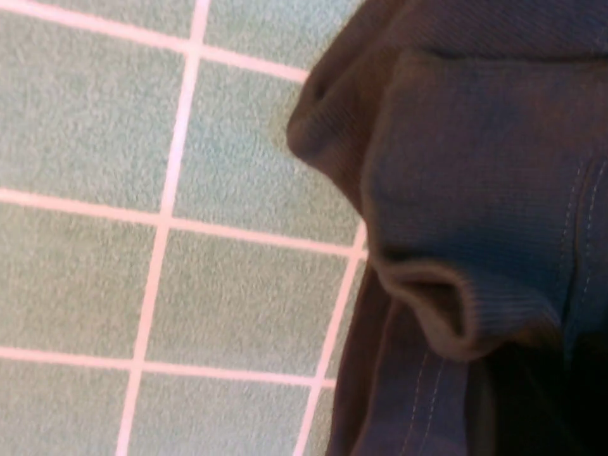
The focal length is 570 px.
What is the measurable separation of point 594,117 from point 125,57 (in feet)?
0.36

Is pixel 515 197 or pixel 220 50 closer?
pixel 220 50

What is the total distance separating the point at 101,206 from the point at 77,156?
12 mm

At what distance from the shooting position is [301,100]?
0.417 feet

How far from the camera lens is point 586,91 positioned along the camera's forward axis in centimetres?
13.8

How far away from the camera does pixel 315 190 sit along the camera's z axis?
135 millimetres

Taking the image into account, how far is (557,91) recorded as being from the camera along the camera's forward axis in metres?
0.14

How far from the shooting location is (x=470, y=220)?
141 mm

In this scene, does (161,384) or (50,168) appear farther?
(161,384)

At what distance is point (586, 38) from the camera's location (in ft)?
0.45

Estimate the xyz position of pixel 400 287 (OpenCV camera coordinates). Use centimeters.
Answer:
(2.3, 1.4, 13.6)

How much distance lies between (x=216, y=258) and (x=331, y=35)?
57 millimetres

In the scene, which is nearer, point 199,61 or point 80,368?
point 199,61

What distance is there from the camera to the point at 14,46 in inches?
4.50

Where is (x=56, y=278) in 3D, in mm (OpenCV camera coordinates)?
(-56, 12, 132)

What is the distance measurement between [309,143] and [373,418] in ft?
0.26

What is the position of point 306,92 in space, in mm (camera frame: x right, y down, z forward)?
(1, -30, 127)

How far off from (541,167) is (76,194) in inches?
4.31

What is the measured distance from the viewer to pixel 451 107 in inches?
5.35

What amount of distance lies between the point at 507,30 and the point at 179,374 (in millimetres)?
116

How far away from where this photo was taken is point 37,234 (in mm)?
128
